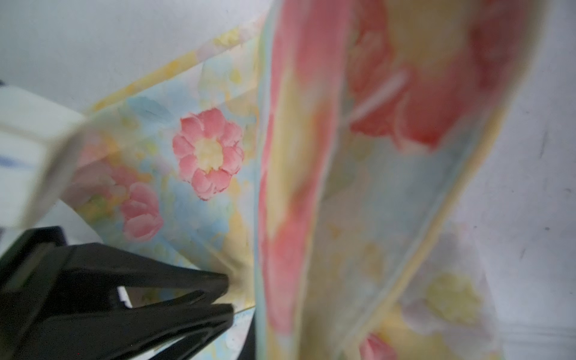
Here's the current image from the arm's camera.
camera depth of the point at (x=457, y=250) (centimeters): 12.2
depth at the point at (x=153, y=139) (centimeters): 14.0
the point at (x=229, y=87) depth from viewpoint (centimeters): 13.2
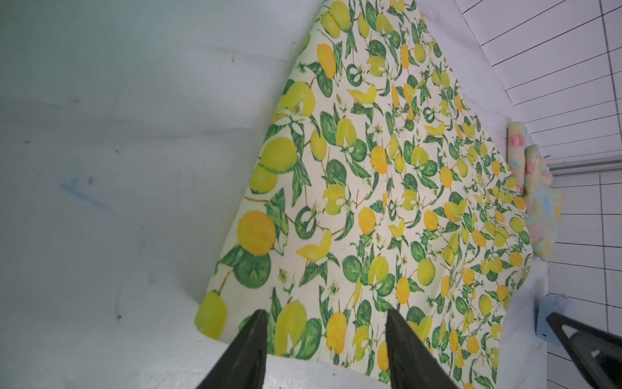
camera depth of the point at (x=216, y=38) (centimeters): 13.2
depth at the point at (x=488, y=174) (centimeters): 34.0
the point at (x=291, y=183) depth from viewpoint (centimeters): 13.7
